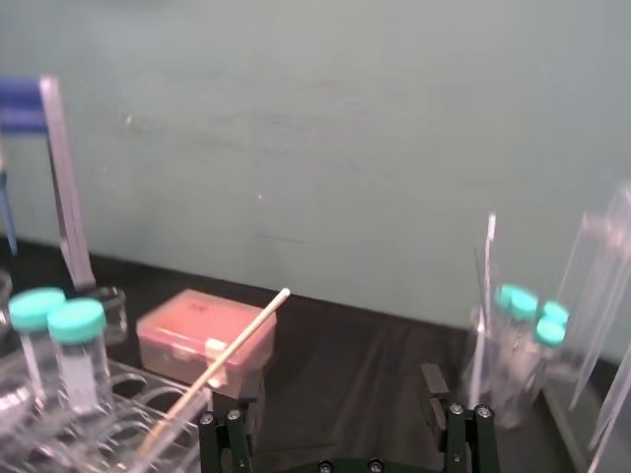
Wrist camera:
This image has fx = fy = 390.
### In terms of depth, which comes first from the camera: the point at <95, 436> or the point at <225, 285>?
The point at <95, 436>.

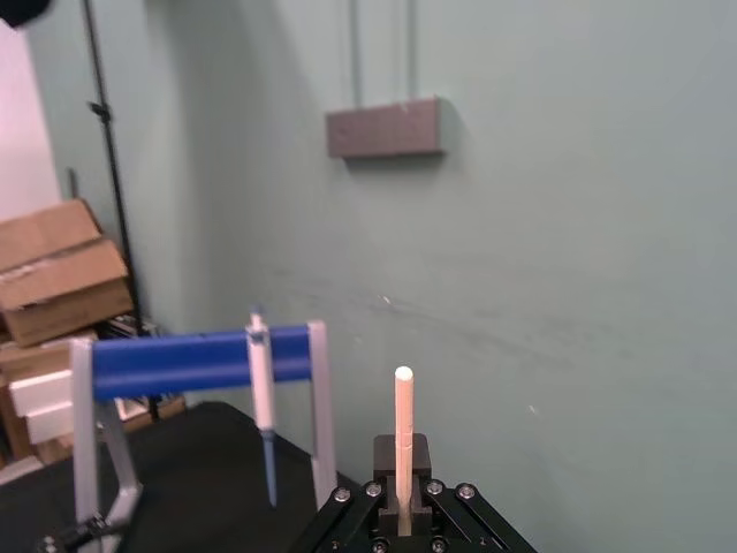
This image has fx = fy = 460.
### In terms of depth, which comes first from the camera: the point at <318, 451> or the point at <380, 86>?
The point at <318, 451>.

